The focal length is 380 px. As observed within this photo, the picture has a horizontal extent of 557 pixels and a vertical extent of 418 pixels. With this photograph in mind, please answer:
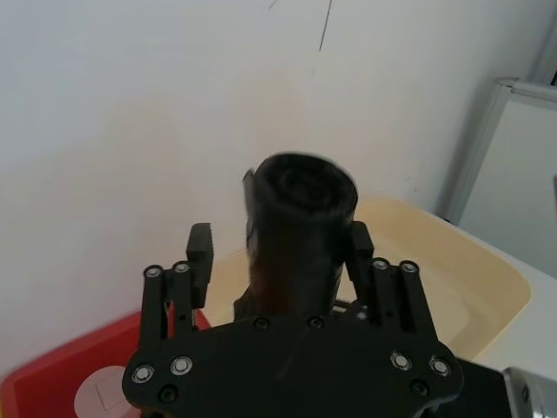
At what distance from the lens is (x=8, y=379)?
1.048 feet

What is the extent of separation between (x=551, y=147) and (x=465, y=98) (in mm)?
226

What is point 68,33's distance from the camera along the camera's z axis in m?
0.251

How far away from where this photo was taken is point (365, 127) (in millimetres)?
544

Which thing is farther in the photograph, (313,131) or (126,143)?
(313,131)

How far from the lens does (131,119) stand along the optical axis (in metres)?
0.307

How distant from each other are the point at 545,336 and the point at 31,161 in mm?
650

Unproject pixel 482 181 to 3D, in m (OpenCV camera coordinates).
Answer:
(0.471, -0.064, 0.874)

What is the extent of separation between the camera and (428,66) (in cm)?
58.2

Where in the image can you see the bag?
(302, 213)

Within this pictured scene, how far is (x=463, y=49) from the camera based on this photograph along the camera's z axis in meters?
0.626

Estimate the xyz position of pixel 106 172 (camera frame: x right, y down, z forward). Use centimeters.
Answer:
(-14.4, -3.0, 30.9)

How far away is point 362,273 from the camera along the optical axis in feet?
0.510

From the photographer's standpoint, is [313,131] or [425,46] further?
[425,46]

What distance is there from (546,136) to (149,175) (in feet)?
2.630

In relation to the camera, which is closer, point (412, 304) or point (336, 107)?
point (412, 304)

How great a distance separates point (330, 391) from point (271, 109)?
352mm

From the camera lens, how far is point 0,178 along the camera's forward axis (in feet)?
0.837
